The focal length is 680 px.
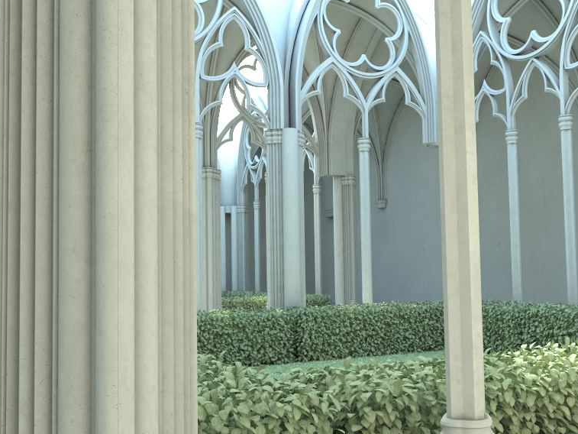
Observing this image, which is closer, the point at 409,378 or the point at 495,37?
the point at 409,378

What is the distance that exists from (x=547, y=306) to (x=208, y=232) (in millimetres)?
8055

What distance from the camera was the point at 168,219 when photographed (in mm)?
2497

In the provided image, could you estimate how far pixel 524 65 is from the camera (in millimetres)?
17804

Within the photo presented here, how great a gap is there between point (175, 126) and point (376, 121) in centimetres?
2104

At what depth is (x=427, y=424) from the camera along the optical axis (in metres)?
3.55

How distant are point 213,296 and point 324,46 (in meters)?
6.56

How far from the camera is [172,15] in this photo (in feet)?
8.54

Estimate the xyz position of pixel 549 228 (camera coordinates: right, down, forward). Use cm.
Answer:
(659, 28, 1686)

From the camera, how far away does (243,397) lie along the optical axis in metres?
3.31

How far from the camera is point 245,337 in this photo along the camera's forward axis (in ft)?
34.9

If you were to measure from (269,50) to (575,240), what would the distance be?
20.3ft

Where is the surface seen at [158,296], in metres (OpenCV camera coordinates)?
(-0.46, 0.28, 2.43)

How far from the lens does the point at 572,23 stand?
36.6 feet

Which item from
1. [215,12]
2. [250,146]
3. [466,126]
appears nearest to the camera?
[466,126]

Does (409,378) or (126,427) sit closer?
(126,427)

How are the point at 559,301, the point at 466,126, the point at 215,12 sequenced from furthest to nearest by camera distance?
the point at 559,301 > the point at 215,12 > the point at 466,126

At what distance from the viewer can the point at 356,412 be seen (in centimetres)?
344

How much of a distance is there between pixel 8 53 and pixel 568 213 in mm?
10320

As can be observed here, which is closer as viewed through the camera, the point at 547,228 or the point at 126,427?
the point at 126,427

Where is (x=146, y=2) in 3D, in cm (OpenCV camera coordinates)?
(-50, -76, 243)

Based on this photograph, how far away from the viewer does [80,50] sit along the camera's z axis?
2.32 meters

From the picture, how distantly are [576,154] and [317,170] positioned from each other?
643 centimetres
